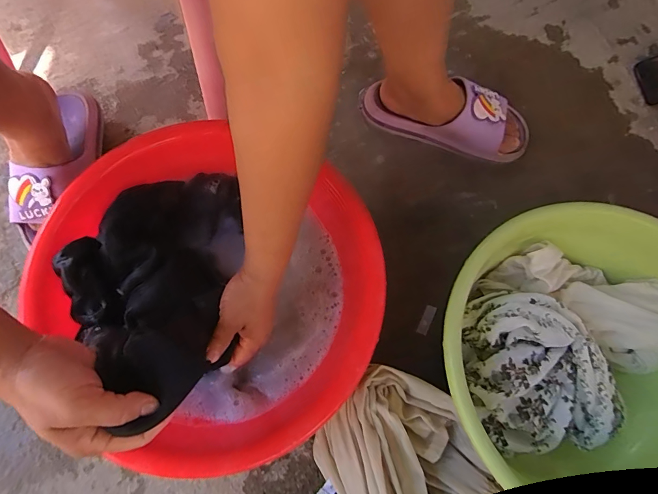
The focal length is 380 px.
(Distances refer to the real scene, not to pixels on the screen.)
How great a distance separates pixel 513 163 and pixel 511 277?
0.623 feet

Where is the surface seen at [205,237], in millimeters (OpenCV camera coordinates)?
(-154, -12, 463)

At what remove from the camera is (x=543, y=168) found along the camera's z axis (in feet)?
1.95

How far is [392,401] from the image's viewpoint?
42.2cm

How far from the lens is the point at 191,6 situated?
0.45 m

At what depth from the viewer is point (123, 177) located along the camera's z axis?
0.44 metres

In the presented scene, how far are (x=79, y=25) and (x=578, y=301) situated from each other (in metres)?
0.87

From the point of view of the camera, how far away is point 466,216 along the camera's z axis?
0.57 meters

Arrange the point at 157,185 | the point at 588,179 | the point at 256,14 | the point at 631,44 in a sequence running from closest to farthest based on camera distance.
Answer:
1. the point at 256,14
2. the point at 157,185
3. the point at 588,179
4. the point at 631,44

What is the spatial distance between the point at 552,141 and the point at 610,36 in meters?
0.22

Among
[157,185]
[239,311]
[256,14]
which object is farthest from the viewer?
[157,185]

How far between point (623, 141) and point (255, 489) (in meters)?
0.72

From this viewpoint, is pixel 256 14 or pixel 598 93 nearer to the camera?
pixel 256 14

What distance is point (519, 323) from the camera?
0.43 meters

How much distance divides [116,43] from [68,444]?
0.64 metres

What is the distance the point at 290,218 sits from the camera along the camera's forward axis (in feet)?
1.09

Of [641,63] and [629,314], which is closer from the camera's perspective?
[629,314]

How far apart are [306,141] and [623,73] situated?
2.057 ft

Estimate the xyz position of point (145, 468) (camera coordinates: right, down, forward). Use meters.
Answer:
(-0.169, 0.202, 0.338)

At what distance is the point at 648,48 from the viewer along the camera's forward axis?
648 millimetres

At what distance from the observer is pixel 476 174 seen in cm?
57.0

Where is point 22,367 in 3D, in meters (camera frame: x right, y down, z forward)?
(-0.207, 0.081, 0.245)

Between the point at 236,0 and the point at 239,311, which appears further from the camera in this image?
the point at 239,311
